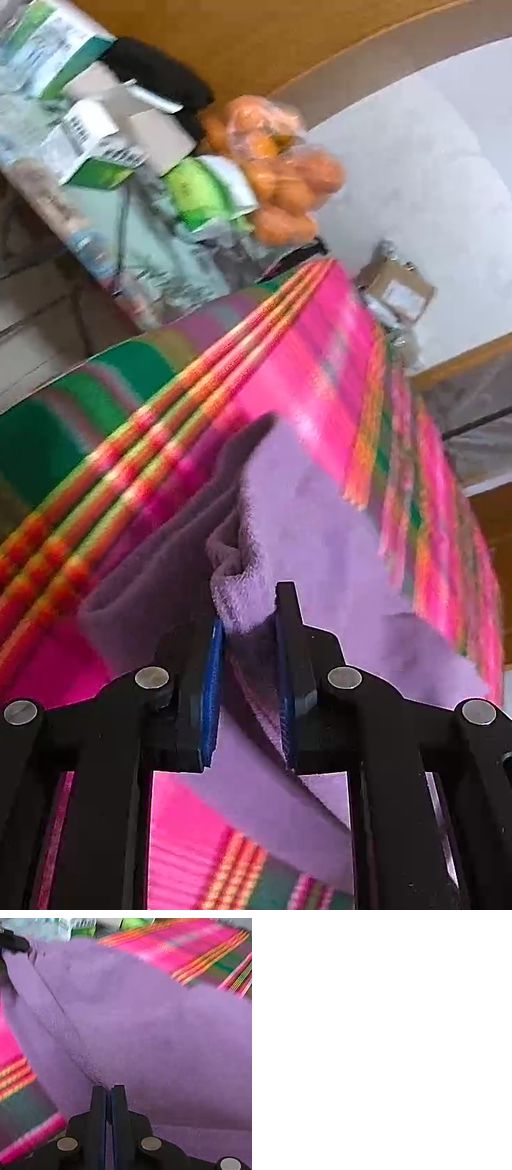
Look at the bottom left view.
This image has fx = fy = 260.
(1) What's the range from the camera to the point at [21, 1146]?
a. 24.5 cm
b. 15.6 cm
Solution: b.
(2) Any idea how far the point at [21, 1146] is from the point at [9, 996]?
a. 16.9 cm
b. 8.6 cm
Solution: a.
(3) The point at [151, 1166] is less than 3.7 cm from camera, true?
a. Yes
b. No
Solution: b.
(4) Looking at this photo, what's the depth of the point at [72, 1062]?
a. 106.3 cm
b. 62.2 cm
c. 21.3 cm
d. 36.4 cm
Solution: c.
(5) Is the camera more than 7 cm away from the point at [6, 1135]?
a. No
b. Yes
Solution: b.
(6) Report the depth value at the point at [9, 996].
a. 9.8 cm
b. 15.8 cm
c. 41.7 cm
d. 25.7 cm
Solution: d.
